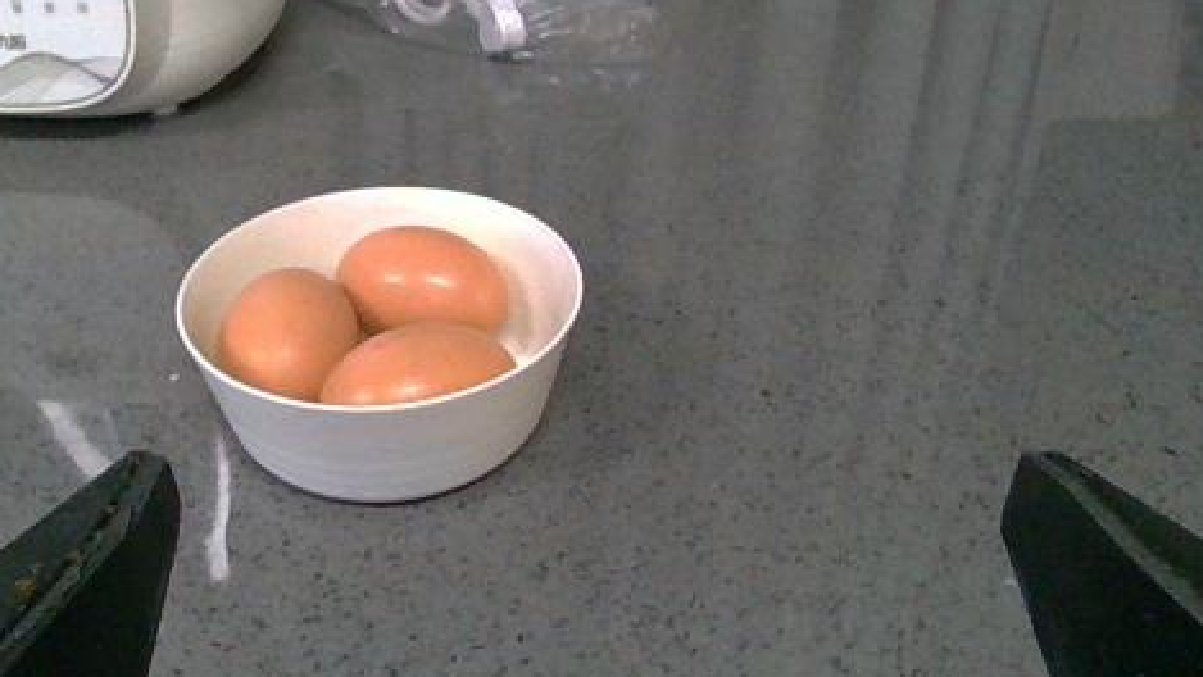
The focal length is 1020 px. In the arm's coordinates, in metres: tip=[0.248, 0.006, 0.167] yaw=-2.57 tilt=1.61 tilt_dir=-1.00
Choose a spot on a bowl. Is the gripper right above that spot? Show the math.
Bowl: at (365, 455)
Spot straight below the gripper: below the image
Error right in the image: about -0.043 m
Error up in the image: about 0.129 m
Image right, in the arm's axes = (cos(yaw), sin(yaw)) = (cos(-2.57), sin(-2.57)) = (-0.841, -0.541)
Image up, in the arm's axes = (-sin(yaw), cos(yaw)) = (0.541, -0.841)
Move = error right * image right + error up * image up = -0.043 * (-0.841, -0.541) + 0.129 * (0.541, -0.841) = (0.106, -0.085) m
Goal = tip + move = (0.248, 0.006) + (0.106, -0.085) = (0.354, -0.079) m
Length of the move = sqrt(0.106^2 + (-0.085)^2) = 0.136 m
Lined up (within 0.02 m)? 0.136 >= 0.02, so no
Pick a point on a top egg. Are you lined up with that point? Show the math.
Top egg: at (403, 275)
Spot straight below the gripper: below the image
Error right in the image: about -0.038 m
Error up in the image: about 0.197 m
Image right, in the arm's axes = (cos(yaw), sin(yaw)) = (cos(-2.57), sin(-2.57)) = (-0.841, -0.541)
Image up, in the arm's axes = (-sin(yaw), cos(yaw)) = (0.541, -0.841)
Move = error right * image right + error up * image up = -0.038 * (-0.841, -0.541) + 0.197 * (0.541, -0.841) = (0.139, -0.145) m
Goal = tip + move = (0.248, 0.006) + (0.139, -0.145) = (0.387, -0.139) m
Length of the move = sqrt(0.139^2 + (-0.145)^2) = 0.201 m
Lined up (within 0.02 m)? 0.201 >= 0.02, so no
